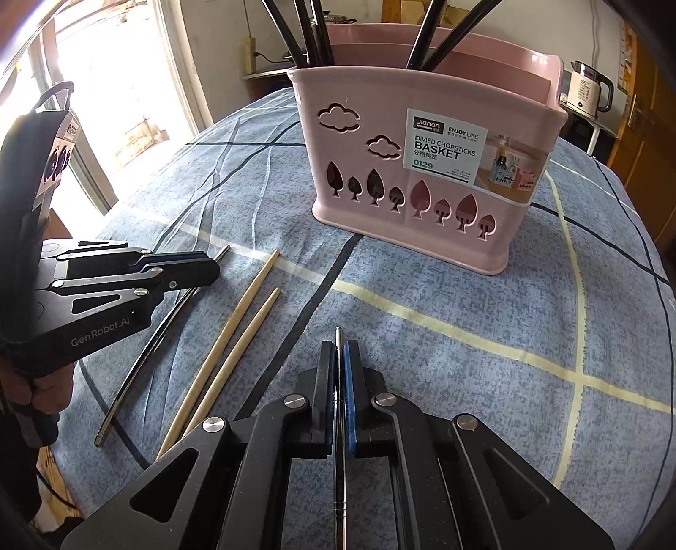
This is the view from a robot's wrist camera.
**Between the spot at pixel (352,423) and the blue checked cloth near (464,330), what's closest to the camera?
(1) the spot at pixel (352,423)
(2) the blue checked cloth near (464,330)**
(1) the spot at pixel (352,423)

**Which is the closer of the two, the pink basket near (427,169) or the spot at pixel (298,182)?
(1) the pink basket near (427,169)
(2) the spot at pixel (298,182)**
(1) the pink basket near (427,169)

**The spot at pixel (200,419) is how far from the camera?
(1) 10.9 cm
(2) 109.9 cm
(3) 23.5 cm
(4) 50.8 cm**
(1) 10.9 cm

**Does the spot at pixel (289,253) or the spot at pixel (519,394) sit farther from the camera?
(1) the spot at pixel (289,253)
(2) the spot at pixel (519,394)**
(1) the spot at pixel (289,253)

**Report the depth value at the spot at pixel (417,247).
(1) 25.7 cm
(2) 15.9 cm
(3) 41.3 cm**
(2) 15.9 cm

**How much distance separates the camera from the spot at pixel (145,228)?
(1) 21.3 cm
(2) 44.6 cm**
(1) 21.3 cm

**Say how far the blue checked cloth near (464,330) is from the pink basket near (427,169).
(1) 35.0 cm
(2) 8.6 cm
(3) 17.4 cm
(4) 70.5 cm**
(2) 8.6 cm

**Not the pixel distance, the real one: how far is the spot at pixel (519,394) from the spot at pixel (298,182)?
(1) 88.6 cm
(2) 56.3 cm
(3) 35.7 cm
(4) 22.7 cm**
(4) 22.7 cm

